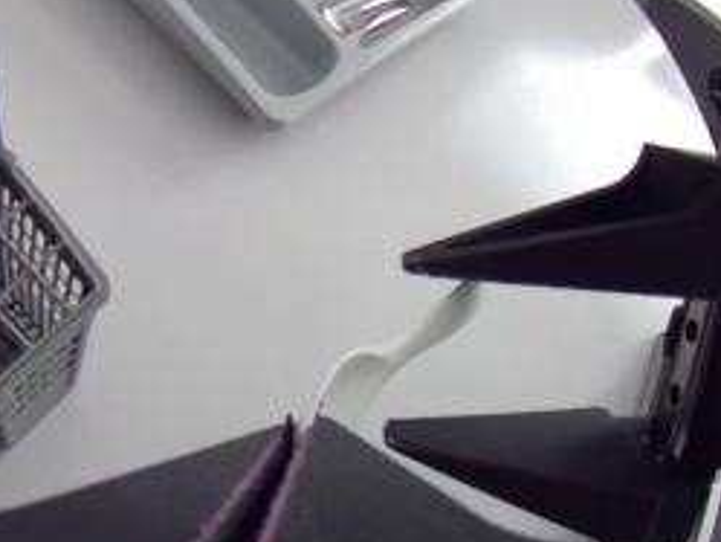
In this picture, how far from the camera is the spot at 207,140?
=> 0.378 m
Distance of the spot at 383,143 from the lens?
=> 0.440 m
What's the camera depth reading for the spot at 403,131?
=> 0.455 m
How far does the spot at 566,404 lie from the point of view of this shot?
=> 0.423 m
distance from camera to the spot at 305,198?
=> 0.393 m
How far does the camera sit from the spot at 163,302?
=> 0.326 m
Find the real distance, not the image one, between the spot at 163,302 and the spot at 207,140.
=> 0.108 m
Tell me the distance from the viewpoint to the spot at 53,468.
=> 0.269 m
